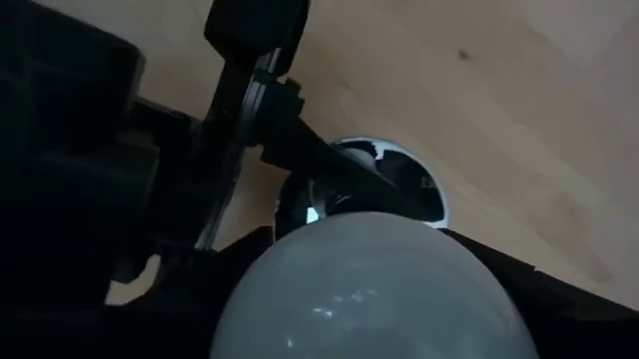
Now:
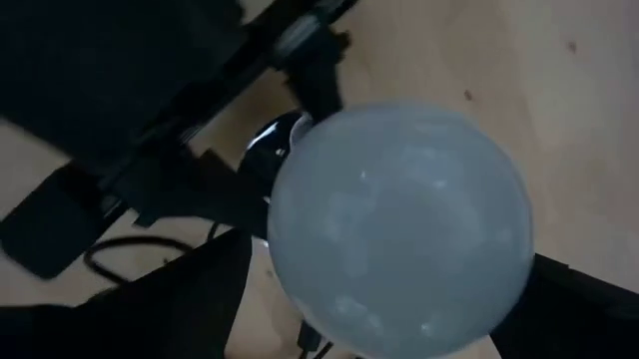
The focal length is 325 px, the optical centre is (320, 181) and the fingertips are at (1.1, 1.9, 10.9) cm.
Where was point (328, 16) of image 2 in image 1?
[270, 75]
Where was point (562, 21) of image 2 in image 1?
out of view
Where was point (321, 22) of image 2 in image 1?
[265, 83]
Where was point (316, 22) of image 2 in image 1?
[261, 85]
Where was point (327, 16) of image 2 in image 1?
[269, 75]
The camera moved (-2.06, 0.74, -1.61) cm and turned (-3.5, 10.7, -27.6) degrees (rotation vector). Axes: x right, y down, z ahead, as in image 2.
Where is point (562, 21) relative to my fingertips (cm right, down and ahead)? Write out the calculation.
Match in image 1: out of view, so can't triangulate
Estimated depth ≈ 19.6 cm
Right of the camera ≈ 14.8 cm
Down from the camera ≈ -9.8 cm
Offset = (right, down, depth) − fingertips = (14.8, -9.8, 19.6) − (1.1, 1.9, 10.9) = (13.7, -11.7, 8.7) cm
Between the fingers? no
